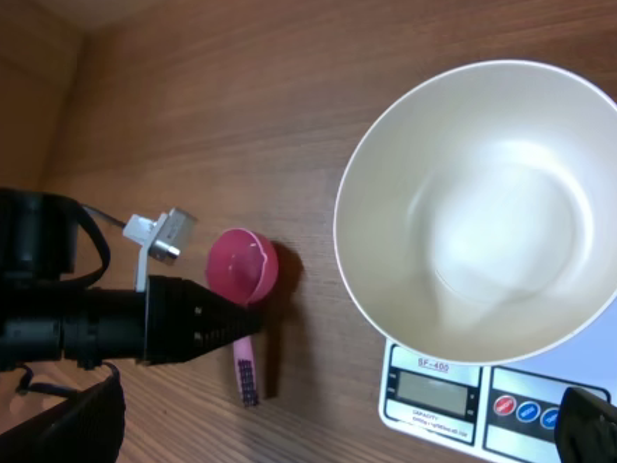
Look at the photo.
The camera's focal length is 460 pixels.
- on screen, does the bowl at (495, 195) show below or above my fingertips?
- above
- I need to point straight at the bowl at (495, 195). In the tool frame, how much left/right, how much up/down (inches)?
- right 4.0 in, then down 1.0 in
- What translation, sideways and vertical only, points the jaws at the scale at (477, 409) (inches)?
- right 3.5 in, then down 6.0 in
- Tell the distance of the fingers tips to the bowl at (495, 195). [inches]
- 9.5 in
